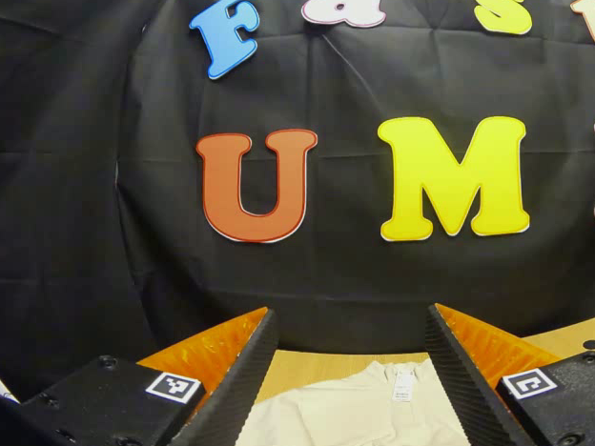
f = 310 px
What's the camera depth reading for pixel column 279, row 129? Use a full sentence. The scene depth at pixel column 279, row 129 is 68.5 cm.
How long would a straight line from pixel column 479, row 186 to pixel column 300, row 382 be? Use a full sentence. Pixel column 300, row 382 lies at a distance from pixel column 479, row 186 of about 62.1 cm.
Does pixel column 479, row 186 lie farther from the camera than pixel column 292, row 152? no
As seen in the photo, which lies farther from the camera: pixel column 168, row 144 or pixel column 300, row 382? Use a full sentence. Out of pixel column 168, row 144 and pixel column 300, row 382, the one further from the camera is pixel column 168, row 144.
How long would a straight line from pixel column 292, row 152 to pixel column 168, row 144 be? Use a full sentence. The 3D distance between pixel column 292, row 152 and pixel column 168, row 144 comes to 35.4 cm.
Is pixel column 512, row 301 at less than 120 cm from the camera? yes
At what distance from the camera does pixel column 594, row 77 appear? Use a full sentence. From where the picture was taken, pixel column 594, row 77 is about 41.7 cm away.
